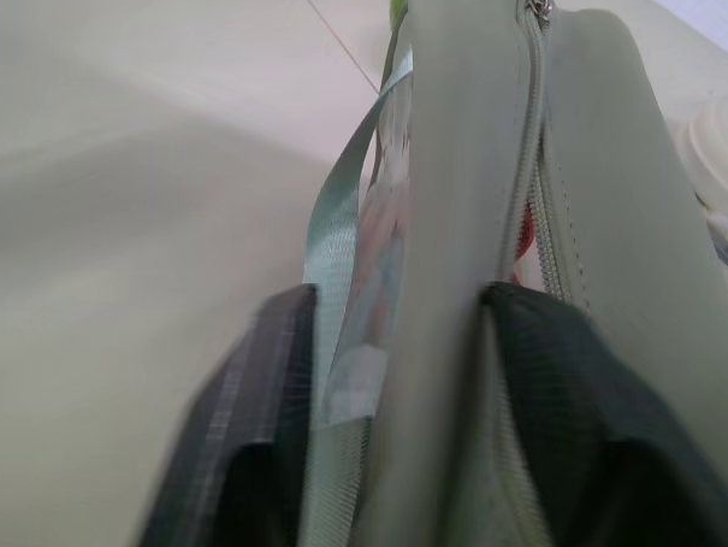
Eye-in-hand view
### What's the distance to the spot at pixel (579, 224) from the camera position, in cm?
Approximately 10.2 cm.

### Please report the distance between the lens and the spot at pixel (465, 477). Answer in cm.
It's 8.7 cm away.

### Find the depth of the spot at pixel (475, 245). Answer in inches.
Roughly 3.9 in from the viewpoint.

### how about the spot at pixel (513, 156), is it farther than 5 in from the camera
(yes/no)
No

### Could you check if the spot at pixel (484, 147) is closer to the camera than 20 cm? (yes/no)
Yes

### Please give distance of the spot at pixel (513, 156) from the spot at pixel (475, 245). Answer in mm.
~24 mm

